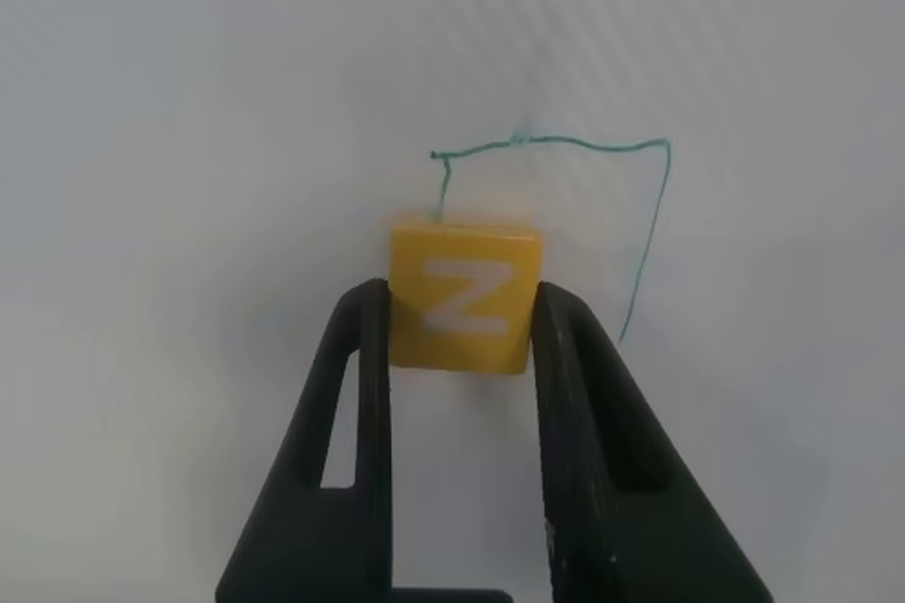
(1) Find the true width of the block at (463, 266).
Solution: Roughly 0.029 meters.
